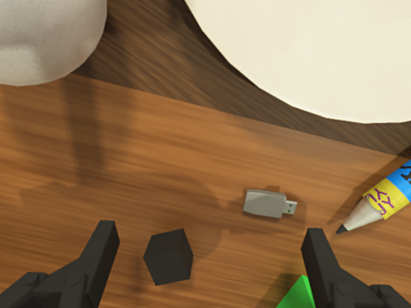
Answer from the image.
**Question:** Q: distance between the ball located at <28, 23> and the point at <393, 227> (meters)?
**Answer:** 0.195 m

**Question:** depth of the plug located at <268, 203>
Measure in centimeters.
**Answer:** 16.0 cm

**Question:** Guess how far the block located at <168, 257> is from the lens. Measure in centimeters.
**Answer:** 15.7 cm

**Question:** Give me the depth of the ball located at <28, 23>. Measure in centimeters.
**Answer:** 8.7 cm

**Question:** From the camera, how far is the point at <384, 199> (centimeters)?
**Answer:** 14.5 cm

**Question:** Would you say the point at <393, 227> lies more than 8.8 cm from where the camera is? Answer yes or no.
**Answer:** yes

